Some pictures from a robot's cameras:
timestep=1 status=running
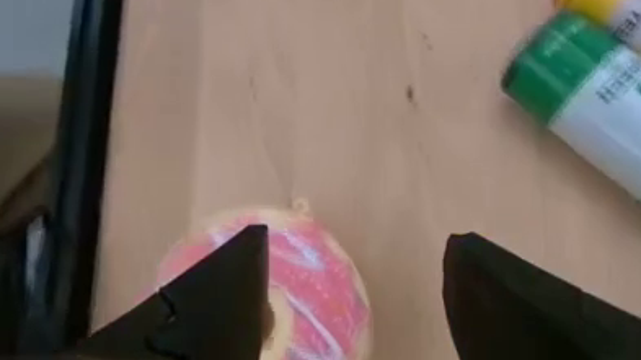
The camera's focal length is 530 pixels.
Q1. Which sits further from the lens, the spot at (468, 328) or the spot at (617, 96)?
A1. It's the spot at (617, 96).

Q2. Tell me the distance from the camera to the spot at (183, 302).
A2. I'd estimate 7.0 centimeters.

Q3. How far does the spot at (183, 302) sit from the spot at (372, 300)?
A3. About 13.7 centimeters.

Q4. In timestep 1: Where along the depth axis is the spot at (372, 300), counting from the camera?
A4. Depth: 19.8 centimeters.

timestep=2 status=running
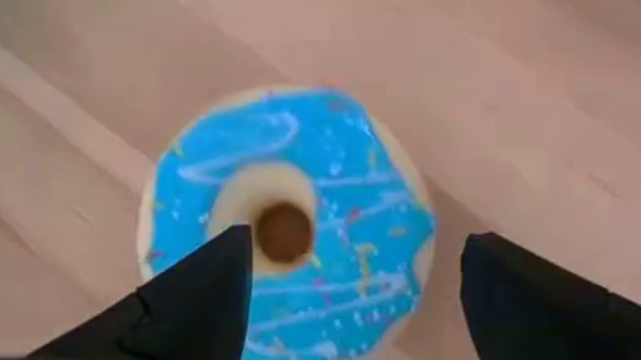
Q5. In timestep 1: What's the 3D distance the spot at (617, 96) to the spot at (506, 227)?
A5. roughly 5.7 centimeters

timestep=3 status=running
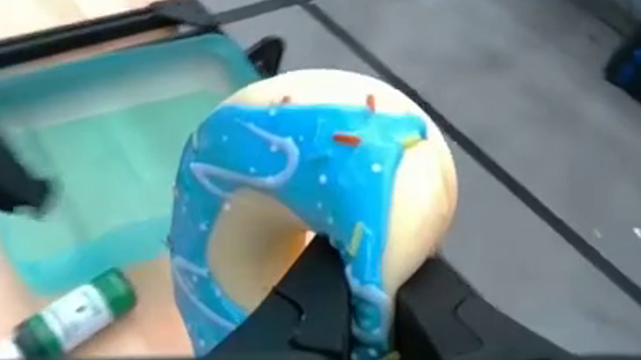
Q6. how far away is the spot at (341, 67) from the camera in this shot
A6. It's about 210.8 centimeters away.

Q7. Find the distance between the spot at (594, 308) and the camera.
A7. I'd estimate 170.2 centimeters.

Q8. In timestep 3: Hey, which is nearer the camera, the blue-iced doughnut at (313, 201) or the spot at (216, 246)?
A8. Looks like the blue-iced doughnut at (313, 201).

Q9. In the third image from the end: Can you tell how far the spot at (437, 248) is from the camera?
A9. Depth: 19.6 centimeters.

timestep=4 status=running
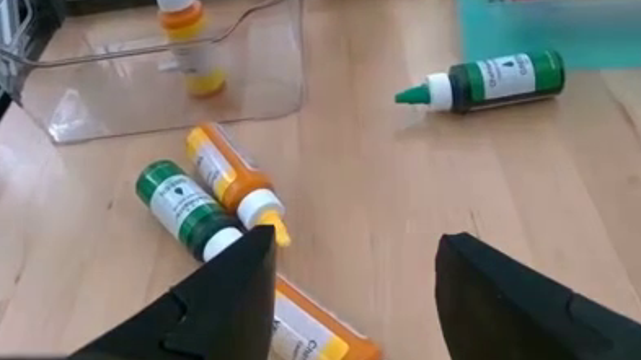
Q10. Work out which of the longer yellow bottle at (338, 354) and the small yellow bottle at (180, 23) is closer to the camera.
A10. The longer yellow bottle sits closer.

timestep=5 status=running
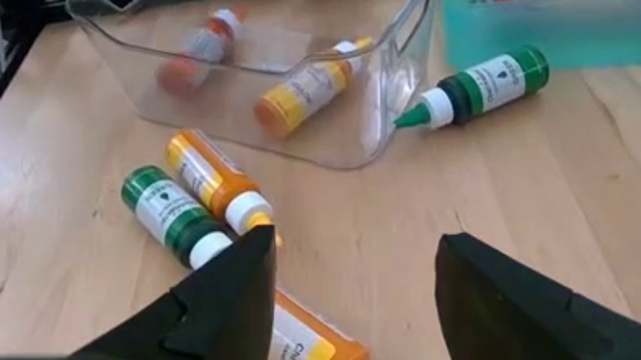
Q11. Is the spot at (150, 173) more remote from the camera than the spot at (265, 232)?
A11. yes

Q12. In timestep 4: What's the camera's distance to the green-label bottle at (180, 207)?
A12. The depth is 33.6 centimeters.

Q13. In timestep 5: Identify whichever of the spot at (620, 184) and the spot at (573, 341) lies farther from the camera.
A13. The spot at (620, 184) is further.

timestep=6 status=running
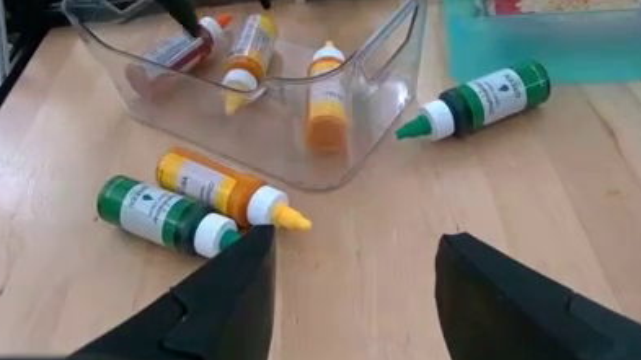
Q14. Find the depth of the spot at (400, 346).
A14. 29.3 centimeters or so.

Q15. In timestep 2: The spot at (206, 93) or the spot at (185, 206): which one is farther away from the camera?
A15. The spot at (206, 93) is the more distant one.

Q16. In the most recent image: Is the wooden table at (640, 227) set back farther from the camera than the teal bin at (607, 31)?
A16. no

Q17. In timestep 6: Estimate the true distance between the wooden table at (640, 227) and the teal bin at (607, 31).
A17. I get 14.8 centimeters.

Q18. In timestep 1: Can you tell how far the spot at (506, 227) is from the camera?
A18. The spot at (506, 227) sits about 19.0 centimeters away.

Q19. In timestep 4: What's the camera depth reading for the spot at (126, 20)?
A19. 57.4 centimeters, roughly.

